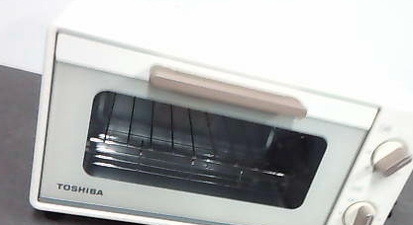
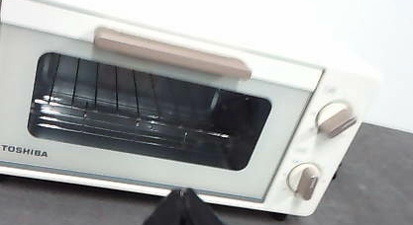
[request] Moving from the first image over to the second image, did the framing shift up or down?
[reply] down
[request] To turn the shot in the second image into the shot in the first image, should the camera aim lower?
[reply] no
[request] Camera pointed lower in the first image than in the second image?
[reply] no
